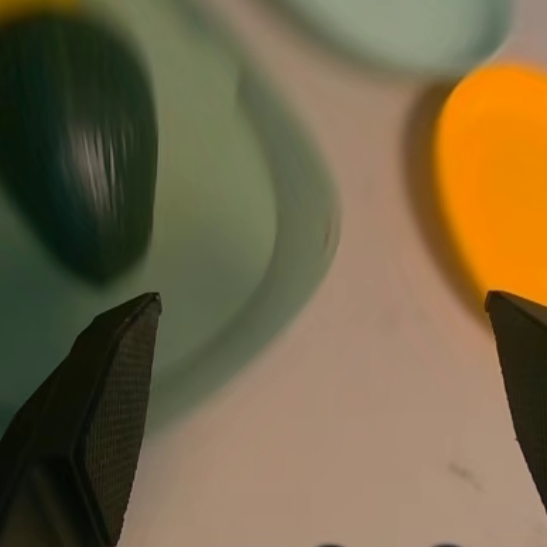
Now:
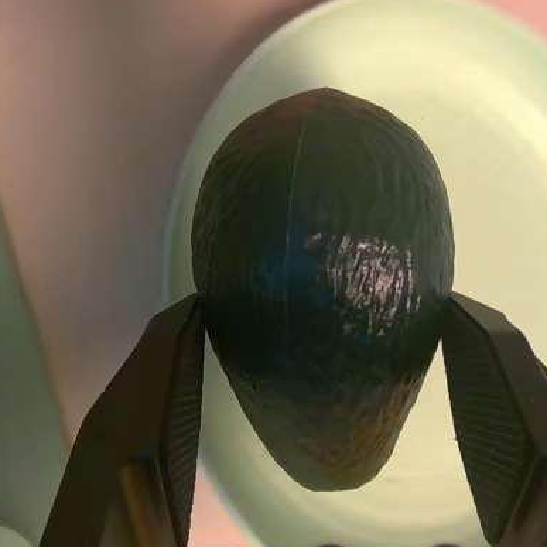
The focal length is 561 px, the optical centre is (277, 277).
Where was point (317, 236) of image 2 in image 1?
out of view
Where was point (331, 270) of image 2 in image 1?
out of view
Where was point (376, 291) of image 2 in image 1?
out of view
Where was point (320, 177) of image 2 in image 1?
out of view
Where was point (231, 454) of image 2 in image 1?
[318, 39]
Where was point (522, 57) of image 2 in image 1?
out of view
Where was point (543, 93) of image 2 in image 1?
out of view
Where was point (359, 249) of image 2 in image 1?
out of view
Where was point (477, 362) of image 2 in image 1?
on the gripper
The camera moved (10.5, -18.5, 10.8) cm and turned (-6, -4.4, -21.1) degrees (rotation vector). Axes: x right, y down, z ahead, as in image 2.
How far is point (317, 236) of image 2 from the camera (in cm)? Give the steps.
In image 1: out of view, so can't triangulate
Depth by eye ≈ 9.6 cm
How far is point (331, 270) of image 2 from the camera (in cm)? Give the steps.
In image 1: out of view, so can't triangulate
Depth by eye ≈ 9.7 cm
